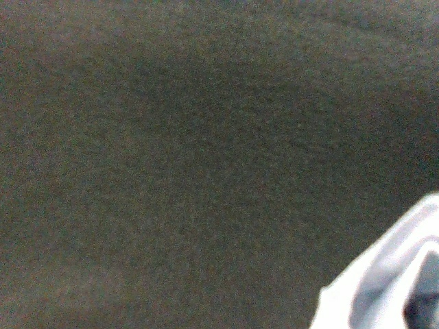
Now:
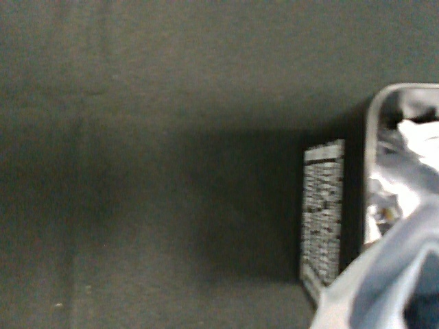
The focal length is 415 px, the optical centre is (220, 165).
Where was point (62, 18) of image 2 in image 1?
out of view
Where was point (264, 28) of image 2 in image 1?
out of view
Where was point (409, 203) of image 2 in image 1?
out of view
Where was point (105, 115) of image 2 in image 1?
out of view
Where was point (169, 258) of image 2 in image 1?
out of view
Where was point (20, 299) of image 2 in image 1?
out of view
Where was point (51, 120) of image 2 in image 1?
out of view
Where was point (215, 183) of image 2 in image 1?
out of view
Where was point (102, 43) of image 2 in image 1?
out of view
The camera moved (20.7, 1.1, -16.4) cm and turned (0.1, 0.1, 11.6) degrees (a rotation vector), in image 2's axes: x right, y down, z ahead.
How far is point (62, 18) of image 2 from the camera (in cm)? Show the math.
In image 1: out of view, so can't triangulate
Depth ≈ 25.9 cm
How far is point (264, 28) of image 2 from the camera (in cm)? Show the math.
In image 1: out of view, so can't triangulate
Depth ≈ 25.7 cm
